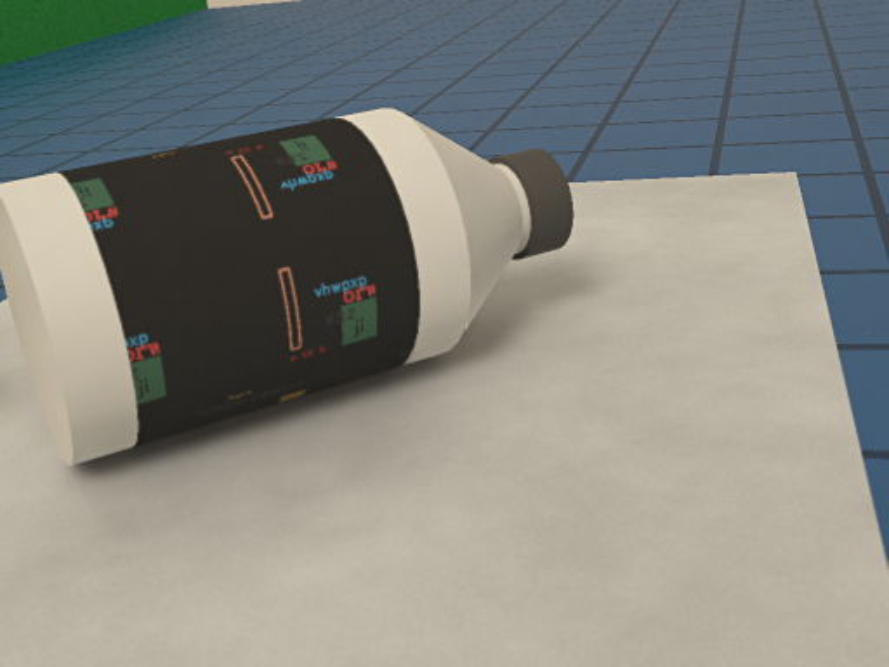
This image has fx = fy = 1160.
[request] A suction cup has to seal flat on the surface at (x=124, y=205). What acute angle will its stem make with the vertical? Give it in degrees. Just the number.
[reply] 34
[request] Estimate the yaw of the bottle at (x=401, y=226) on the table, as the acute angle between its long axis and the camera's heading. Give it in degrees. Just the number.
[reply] 64
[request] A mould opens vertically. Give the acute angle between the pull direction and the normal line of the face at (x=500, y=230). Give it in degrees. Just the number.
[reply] 87
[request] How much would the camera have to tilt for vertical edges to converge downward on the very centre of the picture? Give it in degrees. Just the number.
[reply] 69
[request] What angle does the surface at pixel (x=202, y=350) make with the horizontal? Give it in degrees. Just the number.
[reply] 83
